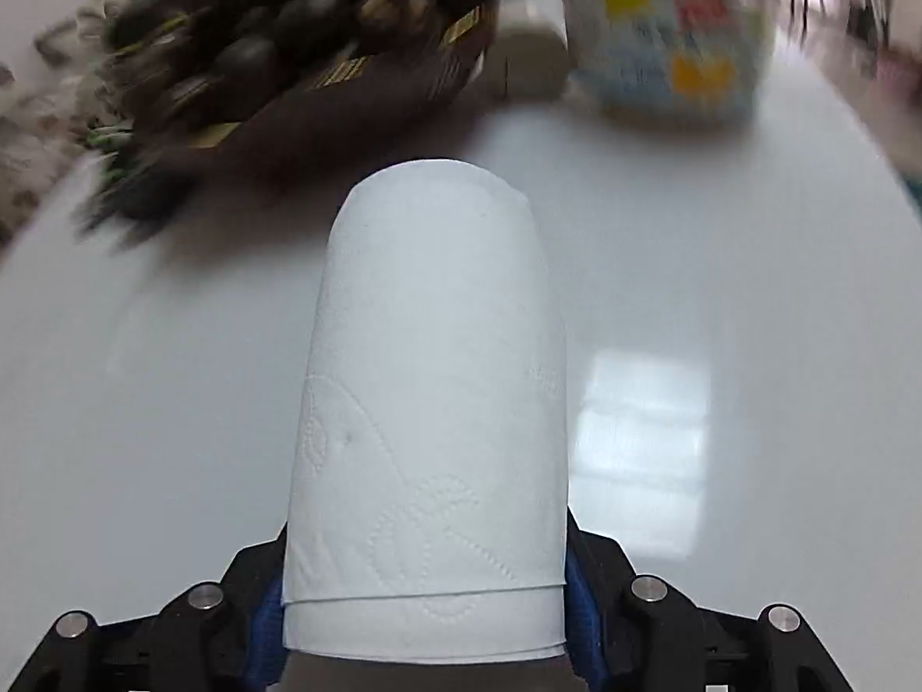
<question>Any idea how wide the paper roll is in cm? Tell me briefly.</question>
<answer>It measures about 5.6 cm.</answer>
